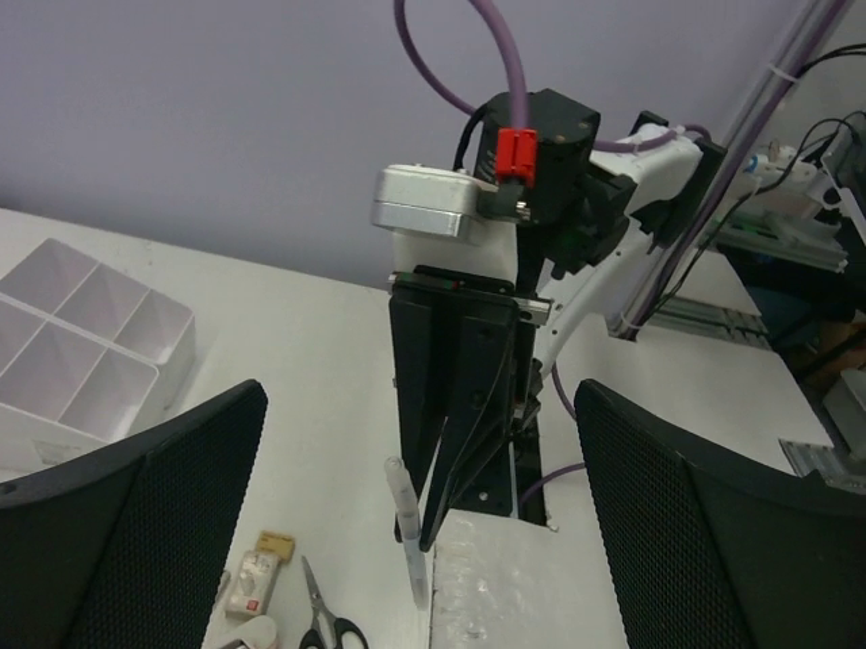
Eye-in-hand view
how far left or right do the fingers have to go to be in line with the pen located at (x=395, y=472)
1.3cm to the left to line up with the pen located at (x=395, y=472).
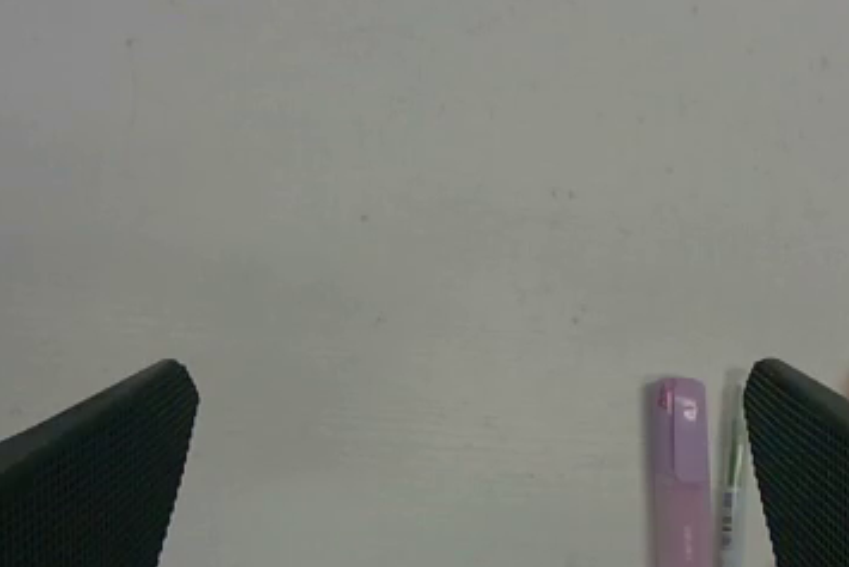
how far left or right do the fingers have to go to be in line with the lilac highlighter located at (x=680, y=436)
8.2cm to the right to line up with the lilac highlighter located at (x=680, y=436).
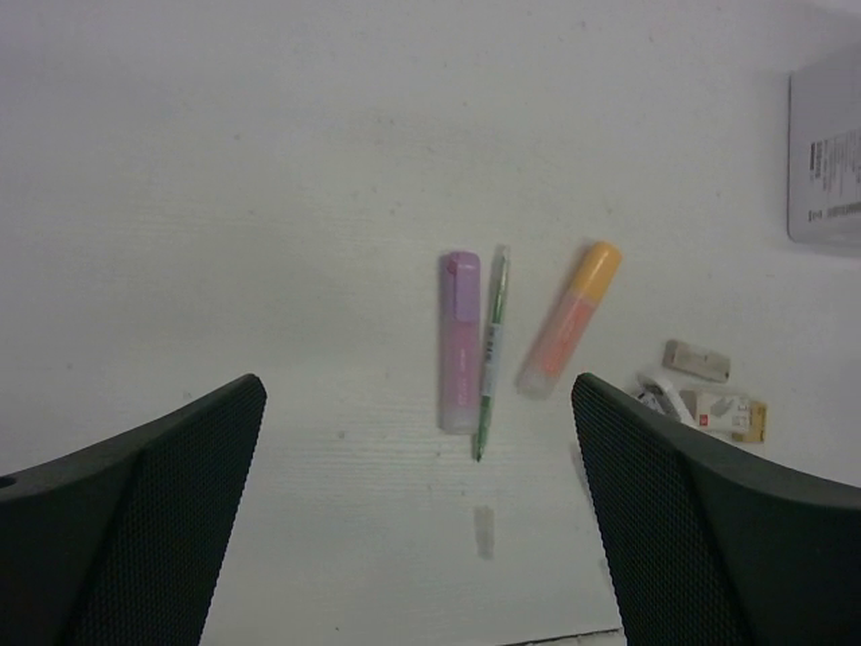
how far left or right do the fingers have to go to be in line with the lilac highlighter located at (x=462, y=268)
2.4cm to the right to line up with the lilac highlighter located at (x=462, y=268).
